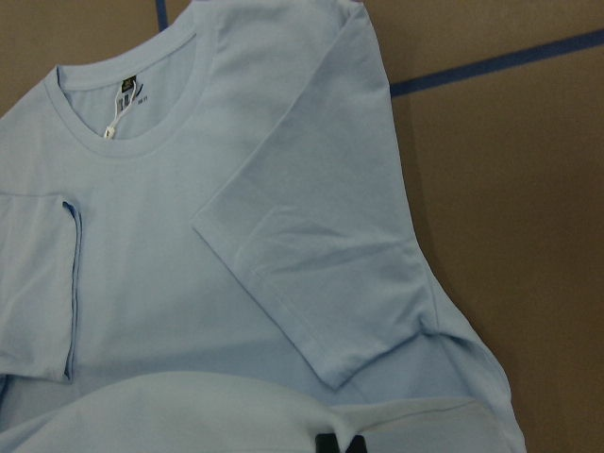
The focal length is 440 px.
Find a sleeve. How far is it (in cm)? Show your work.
Location: (41, 226)
Endpoints: (40, 196), (40, 377)
Apparent size = 377 − 196 = 181 px
Physical size ≈ 17.9 cm
Distance from the camera = focal length × physical size / apparent size = 440 × 17.9 / 181 = 43.5 cm
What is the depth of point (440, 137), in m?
0.310
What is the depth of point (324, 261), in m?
0.333
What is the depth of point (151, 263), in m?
0.387
